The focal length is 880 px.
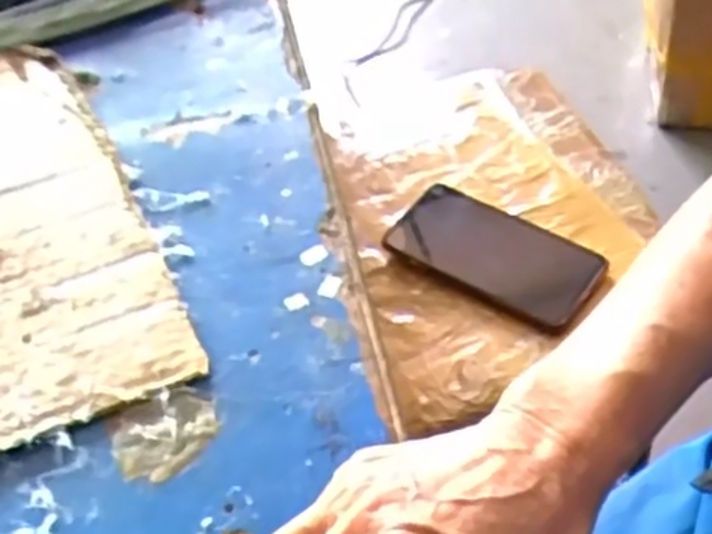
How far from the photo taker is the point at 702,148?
56.46 inches

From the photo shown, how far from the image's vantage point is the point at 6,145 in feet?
1.66

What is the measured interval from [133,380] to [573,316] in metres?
0.35

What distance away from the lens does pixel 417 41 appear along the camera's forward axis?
1617 millimetres

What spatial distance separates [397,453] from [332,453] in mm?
75

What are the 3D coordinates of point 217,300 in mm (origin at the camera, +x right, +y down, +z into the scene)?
(-62, 17, 431)

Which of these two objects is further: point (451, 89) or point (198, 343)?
point (451, 89)

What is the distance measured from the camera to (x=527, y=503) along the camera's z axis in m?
0.27

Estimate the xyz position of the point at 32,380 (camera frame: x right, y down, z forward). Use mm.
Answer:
(-133, 49, 402)

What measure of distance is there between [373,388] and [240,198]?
138mm

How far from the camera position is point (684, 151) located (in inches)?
56.15

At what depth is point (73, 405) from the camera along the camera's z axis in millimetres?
392

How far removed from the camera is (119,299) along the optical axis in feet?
1.41

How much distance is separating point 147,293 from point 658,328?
0.775ft

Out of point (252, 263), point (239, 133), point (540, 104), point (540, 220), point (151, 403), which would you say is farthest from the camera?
point (540, 104)

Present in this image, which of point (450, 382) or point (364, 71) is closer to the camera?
point (450, 382)

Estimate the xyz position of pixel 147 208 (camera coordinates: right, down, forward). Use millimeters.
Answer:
(-100, -27, 470)

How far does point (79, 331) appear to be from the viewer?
41.9 cm

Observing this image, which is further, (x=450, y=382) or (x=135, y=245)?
(x=450, y=382)

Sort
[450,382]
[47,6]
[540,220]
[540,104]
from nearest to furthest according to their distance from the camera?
[47,6]
[450,382]
[540,220]
[540,104]

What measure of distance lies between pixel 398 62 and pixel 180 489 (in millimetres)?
1323

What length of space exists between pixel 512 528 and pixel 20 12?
1.472 feet

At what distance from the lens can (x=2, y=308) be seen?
0.43 meters
